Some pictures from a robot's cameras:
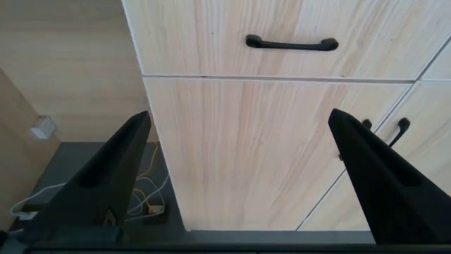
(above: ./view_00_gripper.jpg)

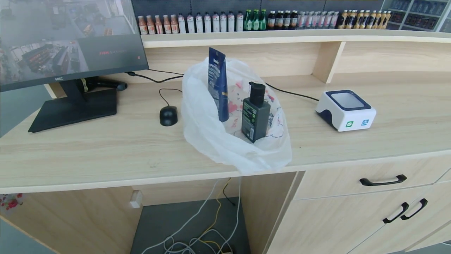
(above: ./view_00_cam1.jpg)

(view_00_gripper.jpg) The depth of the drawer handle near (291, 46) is 342 mm.
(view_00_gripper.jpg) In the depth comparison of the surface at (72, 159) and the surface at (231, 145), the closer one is the surface at (231, 145).
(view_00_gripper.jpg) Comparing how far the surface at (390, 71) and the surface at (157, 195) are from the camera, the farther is the surface at (157, 195).
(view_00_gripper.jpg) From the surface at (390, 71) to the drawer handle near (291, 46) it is 192 mm.
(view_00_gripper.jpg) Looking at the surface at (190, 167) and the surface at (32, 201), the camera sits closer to the surface at (190, 167).
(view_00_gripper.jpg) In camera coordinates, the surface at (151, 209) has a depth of 1024 mm.
